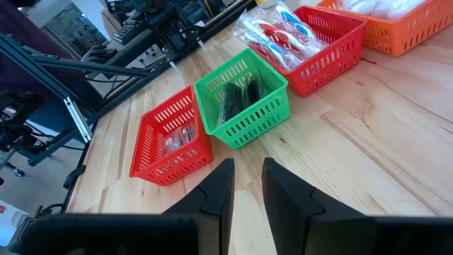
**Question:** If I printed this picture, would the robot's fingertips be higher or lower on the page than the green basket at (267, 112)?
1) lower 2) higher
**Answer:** 1

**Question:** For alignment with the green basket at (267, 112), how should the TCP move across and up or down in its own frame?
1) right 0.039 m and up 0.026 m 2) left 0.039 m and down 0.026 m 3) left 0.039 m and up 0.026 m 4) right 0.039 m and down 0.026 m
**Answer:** 4

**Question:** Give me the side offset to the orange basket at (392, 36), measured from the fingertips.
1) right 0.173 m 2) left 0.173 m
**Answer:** 1

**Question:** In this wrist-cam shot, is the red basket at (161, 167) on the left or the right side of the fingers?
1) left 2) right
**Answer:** 1

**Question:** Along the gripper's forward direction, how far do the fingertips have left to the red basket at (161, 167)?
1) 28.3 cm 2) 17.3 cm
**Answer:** 2

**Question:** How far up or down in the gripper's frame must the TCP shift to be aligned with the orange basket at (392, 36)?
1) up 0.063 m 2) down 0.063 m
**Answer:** 1

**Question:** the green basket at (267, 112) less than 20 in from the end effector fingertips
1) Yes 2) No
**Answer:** 1

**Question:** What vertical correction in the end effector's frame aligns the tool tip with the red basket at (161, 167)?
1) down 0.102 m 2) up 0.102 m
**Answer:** 1

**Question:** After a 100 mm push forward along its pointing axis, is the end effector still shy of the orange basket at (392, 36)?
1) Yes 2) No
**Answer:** 1

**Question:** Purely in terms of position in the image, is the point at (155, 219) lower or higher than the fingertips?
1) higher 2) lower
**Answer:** 2

